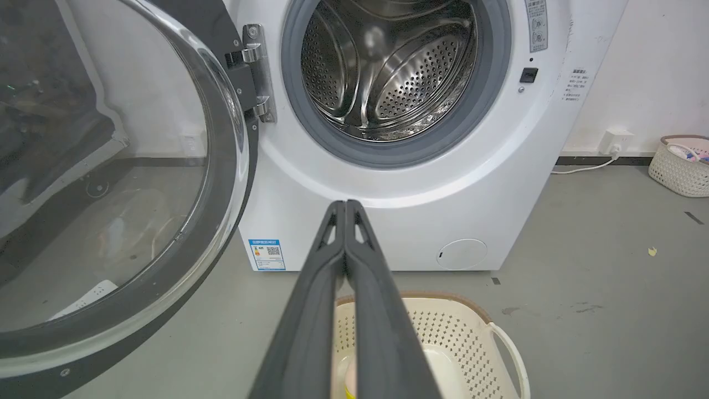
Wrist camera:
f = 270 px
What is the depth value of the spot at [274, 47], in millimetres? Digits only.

381

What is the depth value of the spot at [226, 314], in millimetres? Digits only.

598

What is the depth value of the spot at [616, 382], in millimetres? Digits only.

474

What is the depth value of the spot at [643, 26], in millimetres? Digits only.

785

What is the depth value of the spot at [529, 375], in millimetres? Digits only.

495

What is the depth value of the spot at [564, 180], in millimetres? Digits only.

1008

